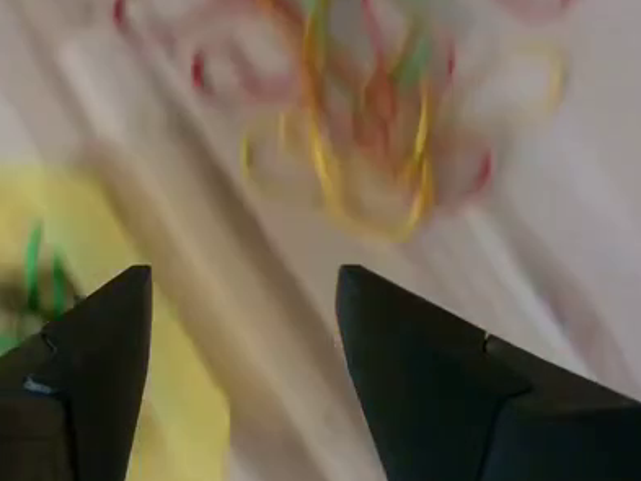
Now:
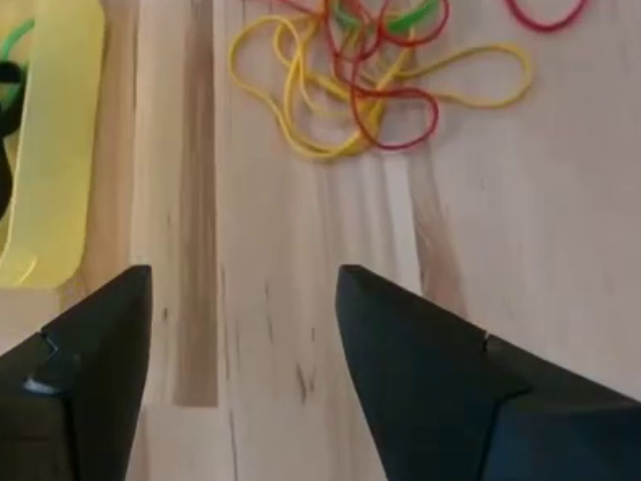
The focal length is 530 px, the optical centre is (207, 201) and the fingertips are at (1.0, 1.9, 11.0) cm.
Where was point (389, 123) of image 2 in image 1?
[443, 177]
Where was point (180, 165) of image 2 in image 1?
[267, 297]
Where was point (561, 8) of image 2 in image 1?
out of view
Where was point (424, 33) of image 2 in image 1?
[438, 75]
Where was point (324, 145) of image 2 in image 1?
[394, 225]
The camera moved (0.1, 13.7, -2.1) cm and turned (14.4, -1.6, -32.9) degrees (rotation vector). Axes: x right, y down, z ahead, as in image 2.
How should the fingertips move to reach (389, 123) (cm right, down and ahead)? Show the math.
In image 1: (443, 177)
Lens distortion: small
With the camera's turn undone = (443, 177) rotated by (-14.4, 1.6, 32.9) degrees = (408, 452)
Disparity in y = 452 − 123 = 329 px
Pixels from centre = 452 − 201 = 251 px
Depth = (focal length × move down − pixels from centre × move ahead) ÷ disparity = (530 × 13.7 − 251 × (-2.1)) ÷ 329 = (7261 − (-527.1)) ÷ 329 = 7788.1 ÷ 329 = 23.7 cm
Right of the camera = (x − centre x) × depth ÷ focal length = (389 − 207) × 23.7 ÷ 530 = 8.1 cm
Down from the camera = (y − centre y) × depth ÷ focal length = (123 − 201) × 23.7 ÷ 530 = -3.5 cm
Offset = (right, down, depth) − fingertips = (8.1, -3.5, 23.7) − (1.0, 1.9, 11.0) = (7.1, -5.4, 12.7) cm
Between the fingers? no
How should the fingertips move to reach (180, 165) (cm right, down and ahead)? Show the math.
In image 1: (267, 297)
Lens distortion: small
With the camera's turn undone = (267, 297) rotated by (-14.4, 1.6, 32.9) degrees = (180, 461)
Disparity in y = 461 − 165 = 296 px
Pixels from centre = 461 − 201 = 260 px
Depth = (focal length × move down − pixels from centre × move ahead) ÷ disparity = (530 × 13.7 − 260 × (-2.1)) ÷ 296 = (7261 − (-546)) ÷ 296 = 7807 ÷ 296 = 26.4 cm
Right of the camera = (x − centre x) × depth ÷ focal length = (180 − 207) × 26.4 ÷ 530 = -1.3 cm
Down from the camera = (y − centre y) × depth ÷ focal length = (165 − 201) × 26.4 ÷ 530 = -1.8 cm
Offset = (right, down, depth) − fingertips = (-1.3, -1.8, 26.4) − (1.0, 1.9, 11.0) = (-2.3, -3.7, 15.4) cm
Between the fingers? no
